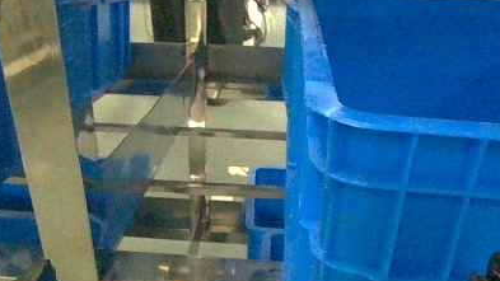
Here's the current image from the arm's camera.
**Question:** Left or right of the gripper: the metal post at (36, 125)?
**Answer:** left

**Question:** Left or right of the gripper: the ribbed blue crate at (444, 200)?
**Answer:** right

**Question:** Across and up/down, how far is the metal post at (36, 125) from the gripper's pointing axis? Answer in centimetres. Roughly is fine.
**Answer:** Aligning the claw with the metal post at (36, 125) in the gripper frame takes 13 centimetres left and 8 centimetres down.

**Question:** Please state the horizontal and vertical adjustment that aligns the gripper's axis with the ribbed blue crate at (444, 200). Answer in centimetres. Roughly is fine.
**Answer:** Move the gripper 8 centimetres right and 6 centimetres down.

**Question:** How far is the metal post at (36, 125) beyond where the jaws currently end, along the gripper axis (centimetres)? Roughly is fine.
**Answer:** About 21 centimetres along the axis.

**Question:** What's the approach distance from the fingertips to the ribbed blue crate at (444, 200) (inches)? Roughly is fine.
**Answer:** Approx. 4 inches.

